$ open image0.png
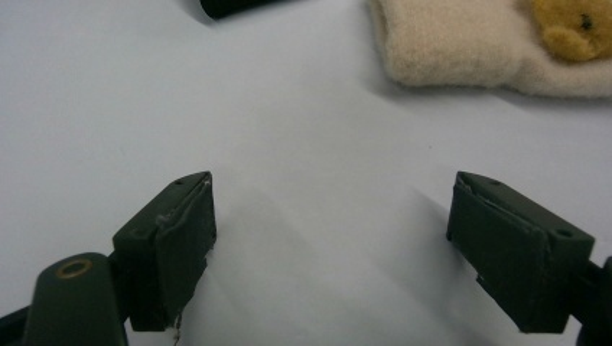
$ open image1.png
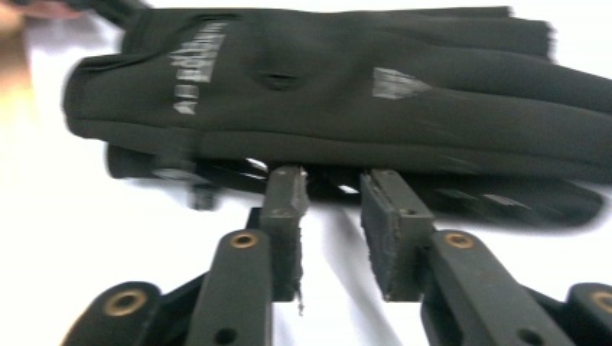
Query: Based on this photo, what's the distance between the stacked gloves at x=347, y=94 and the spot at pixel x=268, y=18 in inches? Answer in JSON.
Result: {"answer_in": 2.6}
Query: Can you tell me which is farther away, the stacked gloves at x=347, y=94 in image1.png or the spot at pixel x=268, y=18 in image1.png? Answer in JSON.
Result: {"answer": "spot at pixel x=268, y=18 in image1.png"}
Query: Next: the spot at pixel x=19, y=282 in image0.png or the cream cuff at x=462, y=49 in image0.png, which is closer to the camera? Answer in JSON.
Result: {"answer": "spot at pixel x=19, y=282 in image0.png"}
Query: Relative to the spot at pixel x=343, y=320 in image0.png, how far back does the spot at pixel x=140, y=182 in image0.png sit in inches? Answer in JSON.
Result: {"answer_in": 0.8}
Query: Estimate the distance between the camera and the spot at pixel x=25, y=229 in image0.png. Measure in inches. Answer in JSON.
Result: {"answer_in": 4.1}
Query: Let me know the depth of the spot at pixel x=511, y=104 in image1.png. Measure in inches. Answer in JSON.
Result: {"answer_in": 3.8}
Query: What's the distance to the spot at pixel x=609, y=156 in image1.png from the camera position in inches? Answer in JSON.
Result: {"answer_in": 3.7}
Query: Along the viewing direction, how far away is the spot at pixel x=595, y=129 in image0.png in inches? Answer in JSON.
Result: {"answer_in": 4.9}
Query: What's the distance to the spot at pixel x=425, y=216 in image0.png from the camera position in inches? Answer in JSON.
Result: {"answer_in": 4.2}
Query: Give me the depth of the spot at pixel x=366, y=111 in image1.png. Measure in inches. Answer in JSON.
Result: {"answer_in": 4.1}
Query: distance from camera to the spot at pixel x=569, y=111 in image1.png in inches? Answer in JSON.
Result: {"answer_in": 4.7}
